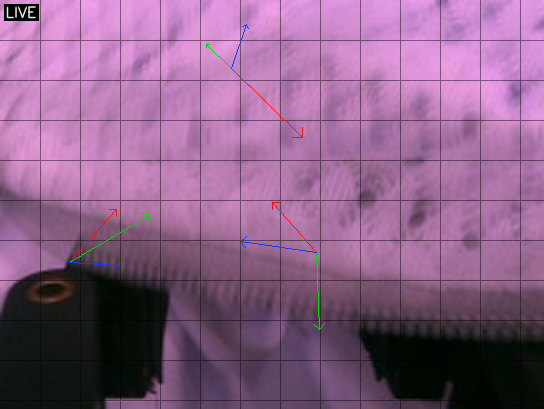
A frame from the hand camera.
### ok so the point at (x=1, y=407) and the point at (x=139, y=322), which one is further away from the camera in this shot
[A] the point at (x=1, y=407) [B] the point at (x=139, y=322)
B

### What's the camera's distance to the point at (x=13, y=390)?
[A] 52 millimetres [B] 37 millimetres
A

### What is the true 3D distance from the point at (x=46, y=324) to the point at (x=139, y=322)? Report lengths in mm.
17 millimetres

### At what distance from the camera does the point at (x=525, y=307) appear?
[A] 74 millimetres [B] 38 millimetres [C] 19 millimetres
A

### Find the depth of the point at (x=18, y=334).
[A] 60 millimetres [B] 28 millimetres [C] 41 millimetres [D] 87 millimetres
A

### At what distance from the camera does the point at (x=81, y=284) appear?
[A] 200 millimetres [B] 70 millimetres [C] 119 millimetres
B

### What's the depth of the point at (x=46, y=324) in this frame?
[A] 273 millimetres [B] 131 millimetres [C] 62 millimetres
C

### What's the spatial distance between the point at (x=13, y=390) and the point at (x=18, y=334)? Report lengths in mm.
9 millimetres

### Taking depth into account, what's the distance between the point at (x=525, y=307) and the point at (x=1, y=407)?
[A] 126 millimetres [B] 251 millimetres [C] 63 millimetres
C

